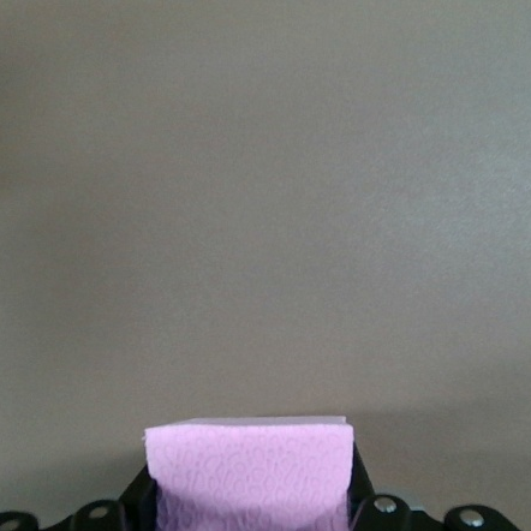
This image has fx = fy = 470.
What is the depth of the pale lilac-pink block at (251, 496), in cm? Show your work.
Real size ~ 5.0 cm
Endpoints: (161, 496), (346, 496)
Size in pixels = 346 - 161 = 185 px
Distance from the camera = focal length * real size / size in pixels = 470 * 5.0 / 185 = 12.7 cm
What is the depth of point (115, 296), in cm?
23.7
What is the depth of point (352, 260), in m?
0.225
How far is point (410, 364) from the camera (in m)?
0.218
